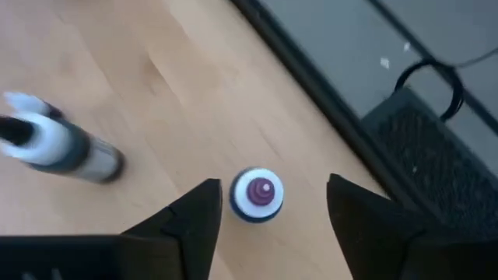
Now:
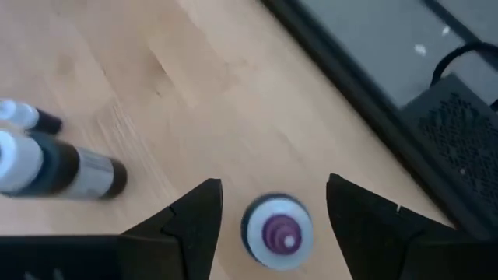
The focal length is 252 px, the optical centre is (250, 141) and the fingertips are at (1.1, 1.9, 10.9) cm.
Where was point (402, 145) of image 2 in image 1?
[362, 144]
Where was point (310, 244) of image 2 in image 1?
[281, 193]
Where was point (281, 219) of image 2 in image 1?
[260, 180]
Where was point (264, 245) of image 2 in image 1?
[248, 199]
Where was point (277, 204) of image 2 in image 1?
[256, 172]
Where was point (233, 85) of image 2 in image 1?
[221, 88]
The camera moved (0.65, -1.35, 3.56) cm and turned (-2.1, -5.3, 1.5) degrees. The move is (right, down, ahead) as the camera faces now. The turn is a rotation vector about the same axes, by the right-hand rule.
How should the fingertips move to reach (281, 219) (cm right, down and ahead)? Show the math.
In image 1: (260, 180)
Lens distortion: small
Without the rotation = (260, 180) rotated by (2.1, 5.3, -1.5) degrees = (284, 170)
Shift in y = 170 - 219 = -49 px
Pixels from centre = 170 - 141 = 29 px
Depth = (focal length · move down - pixels from centre · move ahead) / shift = (252 · (-1.35) - 29 · 3.56) / (-49) = (-340.2 - 103.24) / (-49) = -443.44 / (-49) = 9.0 cm
Right of the camera = (x - centre x) · depth / focal length = (281 - 250) · 9.0 / 252 = 1.1 cm
Down from the camera = (y - centre y) · depth / focal length = (219 - 141) · 9.0 / 252 = 2.8 cm
Offset = (right, down, depth) - fingertips = (1.1, 2.8, 9.0) - (1.1, 1.9, 10.9) = (0.0, 0.9, -1.9) cm
If I closed now, would that point be between the fingertips? yes
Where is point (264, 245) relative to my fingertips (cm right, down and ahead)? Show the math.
In image 1: (248, 199)
Lens distortion: small
Without the rotation = (248, 199) rotated by (2.1, 5.3, -1.5) degrees = (273, 189)
Shift in y = 189 - 245 = -56 px
Pixels from centre = 189 - 141 = 48 px
Depth = (focal length · move down - pixels from centre · move ahead) / shift = (252 · (-1.35) - 48 · 3.56) / (-56) = (-340.2 - 170.88) / (-56) = -511.08 / (-56) = 9.1 cm
Right of the camera = (x - centre x) · depth / focal length = (264 - 250) · 9.1 / 252 = 0.5 cm
Down from the camera = (y - centre y) · depth / focal length = (245 - 141) · 9.1 / 252 = 3.8 cm
Offset = (right, down, depth) - fingertips = (0.5, 3.8, 9.1) - (1.1, 1.9, 10.9) = (-0.6, 1.9, -1.8) cm
If I closed now, would that point be between the fingertips? maybe
